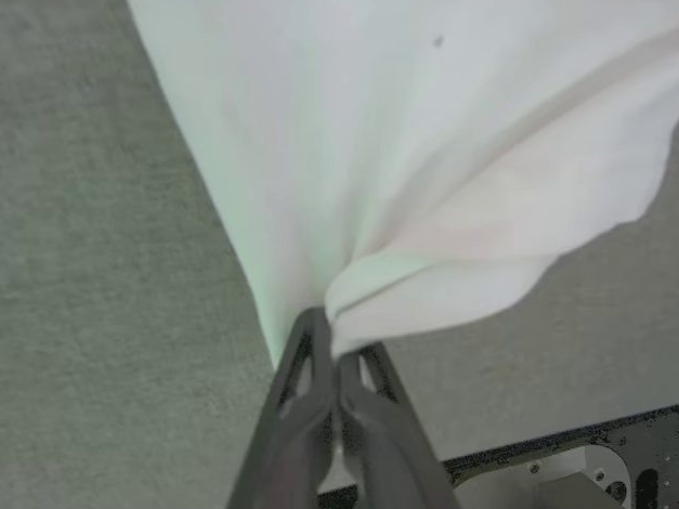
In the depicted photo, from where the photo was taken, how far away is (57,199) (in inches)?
4.05

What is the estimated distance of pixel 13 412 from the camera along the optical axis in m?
0.123

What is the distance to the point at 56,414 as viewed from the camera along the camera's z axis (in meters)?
0.126

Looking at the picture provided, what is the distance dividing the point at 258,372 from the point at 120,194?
0.056 metres

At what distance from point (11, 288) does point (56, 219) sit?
0.74 inches

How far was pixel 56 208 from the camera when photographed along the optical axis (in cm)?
10.4

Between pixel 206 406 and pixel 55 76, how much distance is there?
0.275ft

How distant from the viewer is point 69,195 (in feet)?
0.339

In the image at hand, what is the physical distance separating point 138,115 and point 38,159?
2.0 cm

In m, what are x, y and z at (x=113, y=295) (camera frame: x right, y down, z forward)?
(-0.049, 0.009, 0.116)

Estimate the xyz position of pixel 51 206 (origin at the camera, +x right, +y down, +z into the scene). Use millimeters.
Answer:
(-56, -9, 103)

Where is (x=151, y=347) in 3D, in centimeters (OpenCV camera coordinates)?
(-4.4, 2.1, 12.4)

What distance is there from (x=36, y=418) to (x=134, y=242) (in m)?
0.052

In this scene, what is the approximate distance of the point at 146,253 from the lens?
114 mm

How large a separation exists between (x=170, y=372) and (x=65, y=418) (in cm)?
2.8

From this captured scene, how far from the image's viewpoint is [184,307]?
0.122 m

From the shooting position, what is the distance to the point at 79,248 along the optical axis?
10.9 centimetres

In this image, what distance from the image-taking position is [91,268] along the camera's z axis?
111 mm
